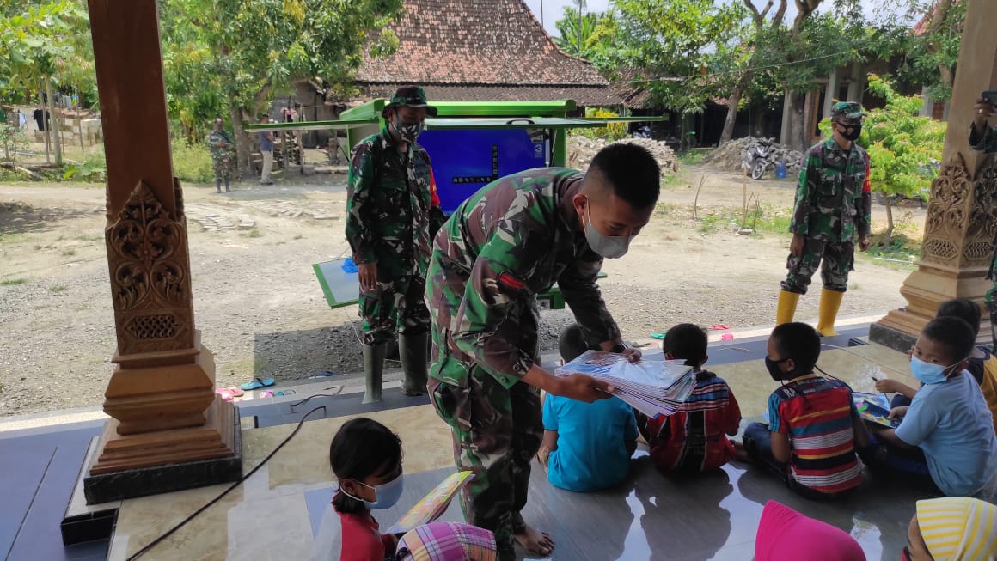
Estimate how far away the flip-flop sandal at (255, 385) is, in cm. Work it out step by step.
Edge pixels: (240, 387), (274, 380)
Actual size ≈ 26.9 cm
Size in the image = √((274 − 240)² + (387 − 380)²) = 35 px
Focal length ≈ 680 px
Depth = focal length × actual size / size in the image = 680 × 26.9 / 35 = 522.6 cm
